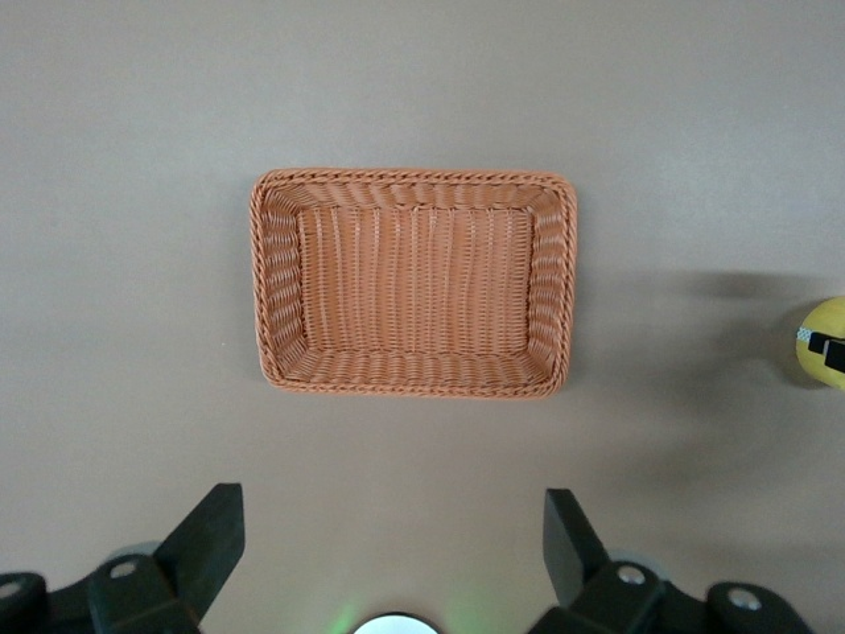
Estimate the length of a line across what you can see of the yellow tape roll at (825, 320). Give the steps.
Actual size ≈ 8.8 cm
Edge pixels: (820, 305), (820, 381)
Apparent size = 381 − 305 = 76 px
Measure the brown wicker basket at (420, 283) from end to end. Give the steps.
Actual size ≈ 34.5 cm
Edge pixels: (253, 279), (573, 286)
Apparent size = √((573 − 253)² + (286 − 279)²) = 320 px
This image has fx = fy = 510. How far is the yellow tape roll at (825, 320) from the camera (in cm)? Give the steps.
Depth = focal length × actual size ÷ apparent size = 510 × 8.8 ÷ 76 = 59.1 cm
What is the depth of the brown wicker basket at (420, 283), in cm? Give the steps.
Depth = focal length × actual size ÷ apparent size = 510 × 34.5 ÷ 320 = 55.0 cm
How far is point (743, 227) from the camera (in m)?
0.586
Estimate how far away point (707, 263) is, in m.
0.596
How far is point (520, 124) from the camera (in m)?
0.571
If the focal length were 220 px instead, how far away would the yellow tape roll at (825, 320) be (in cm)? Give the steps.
Depth = focal length × actual size ÷ apparent size = 220 × 8.8 ÷ 76 = 25.5 cm
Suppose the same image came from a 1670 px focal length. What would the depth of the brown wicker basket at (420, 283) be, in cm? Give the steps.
Depth = focal length × actual size ÷ apparent size = 1670 × 34.5 ÷ 320 = 180.0 cm
